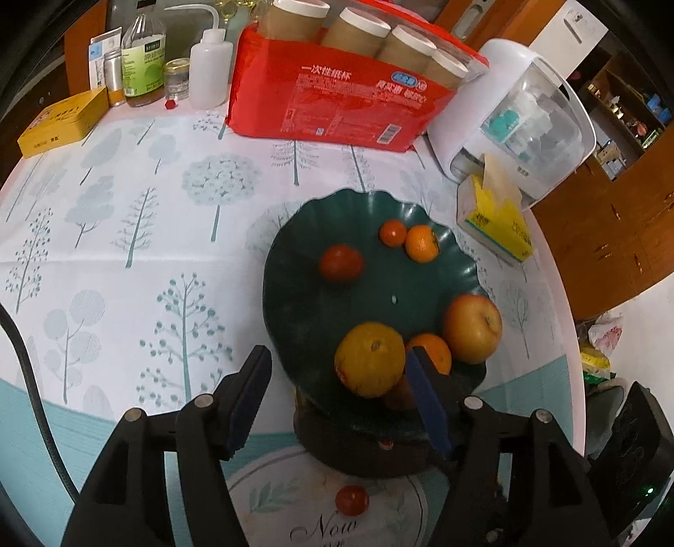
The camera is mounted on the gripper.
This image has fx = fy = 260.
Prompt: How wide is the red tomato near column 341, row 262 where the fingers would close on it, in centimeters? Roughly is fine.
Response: About 4 cm.

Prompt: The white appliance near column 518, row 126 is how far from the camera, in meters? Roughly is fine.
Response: About 0.32 m.

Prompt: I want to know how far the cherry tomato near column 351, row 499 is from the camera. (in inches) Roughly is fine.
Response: About 6 in.

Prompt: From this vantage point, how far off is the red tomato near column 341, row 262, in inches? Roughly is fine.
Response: About 8 in.

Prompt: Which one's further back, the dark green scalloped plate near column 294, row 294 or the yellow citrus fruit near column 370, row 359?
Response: The dark green scalloped plate.

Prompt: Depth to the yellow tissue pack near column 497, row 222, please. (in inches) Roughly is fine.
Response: About 12 in.

